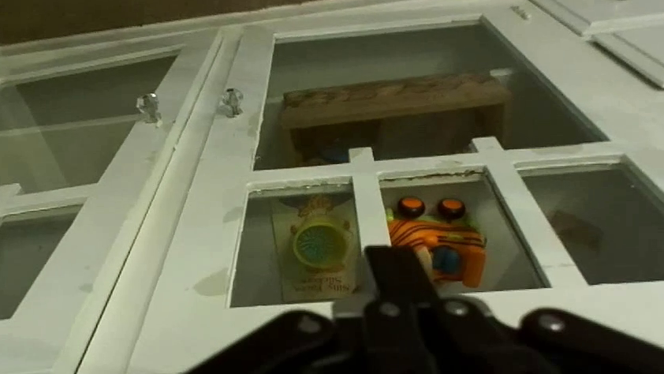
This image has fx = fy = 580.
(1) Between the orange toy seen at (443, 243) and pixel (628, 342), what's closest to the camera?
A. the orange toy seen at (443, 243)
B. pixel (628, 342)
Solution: B. pixel (628, 342)
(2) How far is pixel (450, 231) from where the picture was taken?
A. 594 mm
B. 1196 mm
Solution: A. 594 mm
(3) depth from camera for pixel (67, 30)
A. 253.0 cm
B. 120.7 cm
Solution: B. 120.7 cm
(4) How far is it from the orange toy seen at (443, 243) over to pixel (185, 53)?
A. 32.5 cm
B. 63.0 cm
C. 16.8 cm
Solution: B. 63.0 cm
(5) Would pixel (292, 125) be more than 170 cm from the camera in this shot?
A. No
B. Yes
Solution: A. No
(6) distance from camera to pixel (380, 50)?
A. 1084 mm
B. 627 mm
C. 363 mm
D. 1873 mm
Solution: A. 1084 mm
